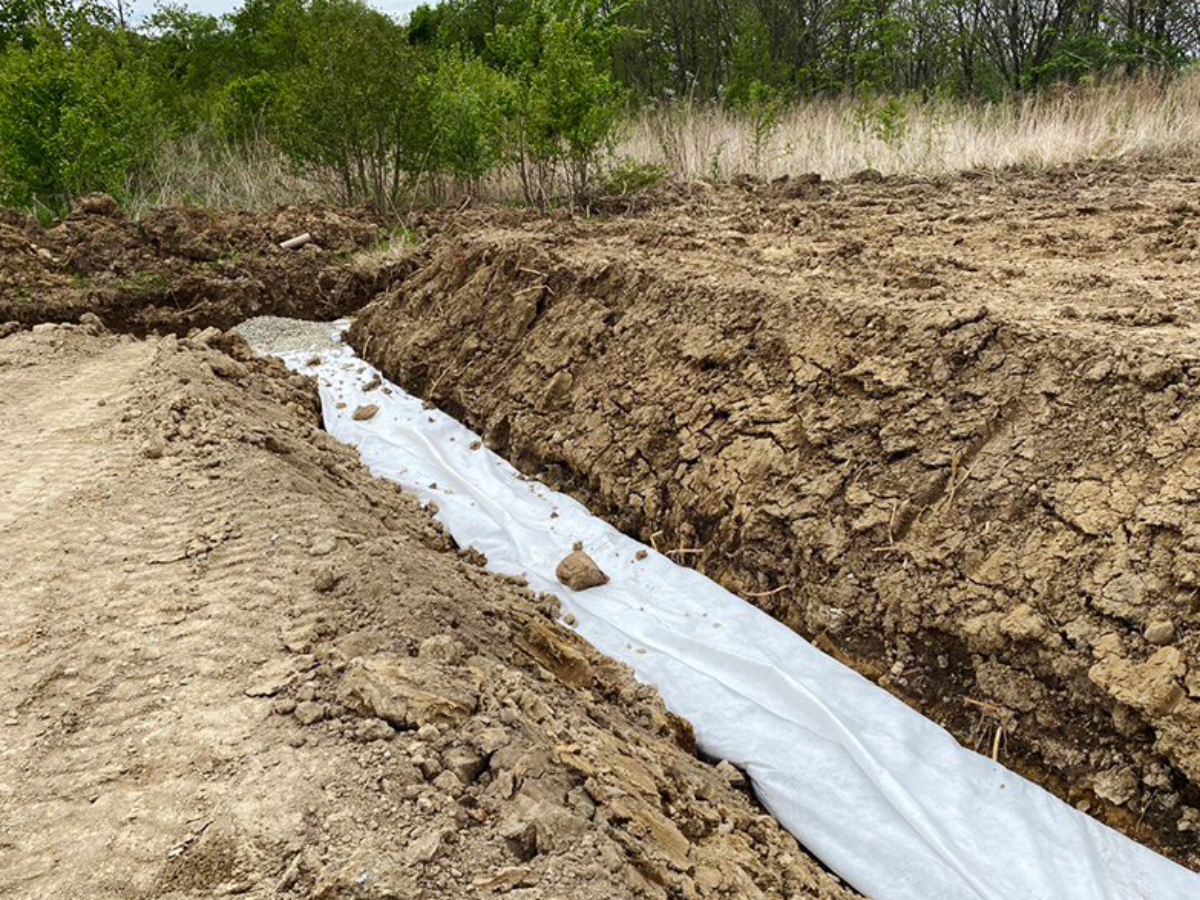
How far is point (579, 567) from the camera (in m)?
4.027
